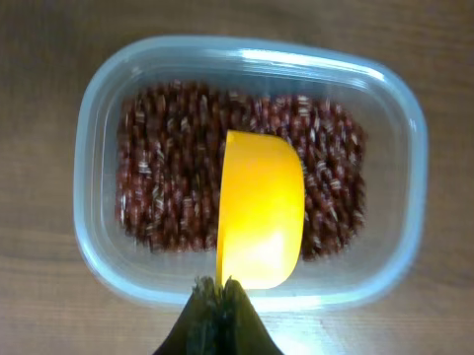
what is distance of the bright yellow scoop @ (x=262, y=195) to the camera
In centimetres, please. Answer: 11 centimetres.
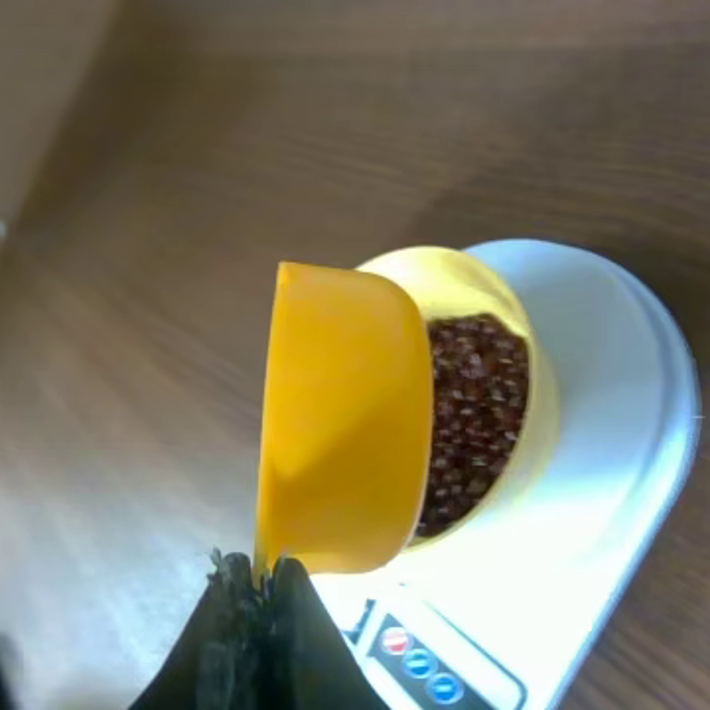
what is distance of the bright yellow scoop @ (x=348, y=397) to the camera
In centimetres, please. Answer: 11 centimetres.
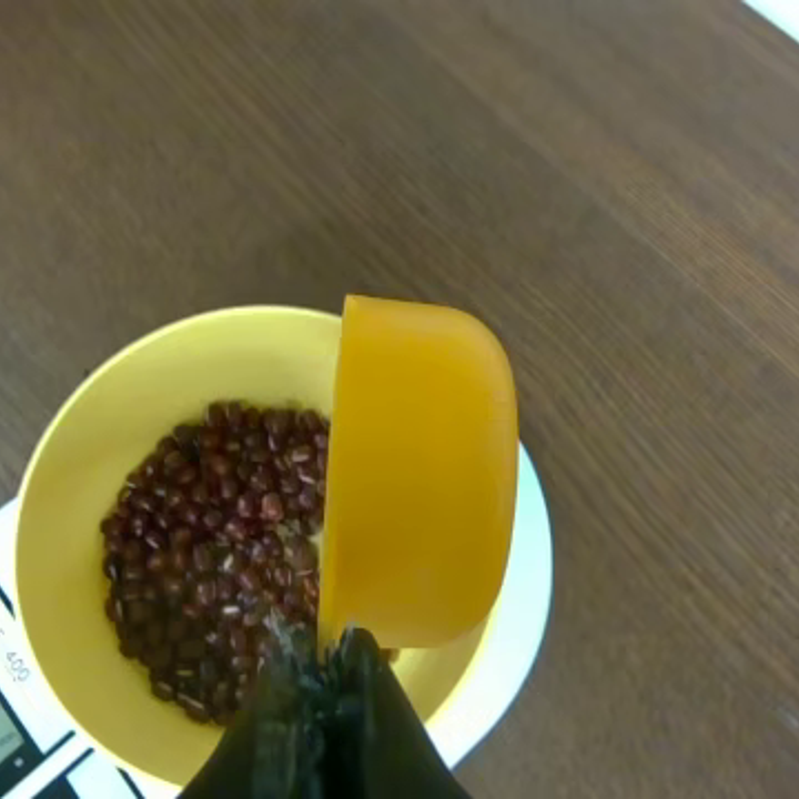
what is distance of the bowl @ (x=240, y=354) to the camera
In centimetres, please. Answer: 21 centimetres.
